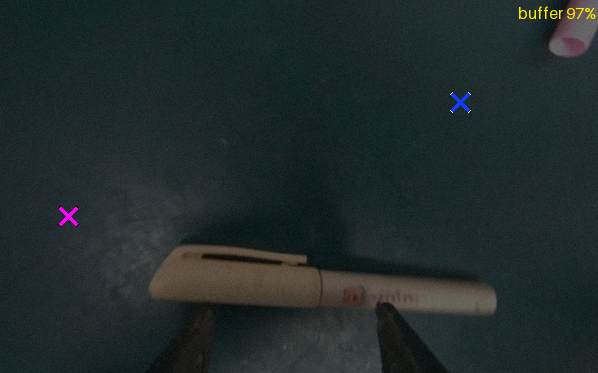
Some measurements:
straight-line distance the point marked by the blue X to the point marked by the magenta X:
15.8 centimeters.
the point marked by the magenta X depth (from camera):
9.3 centimeters.
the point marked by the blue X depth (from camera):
11.9 centimeters.
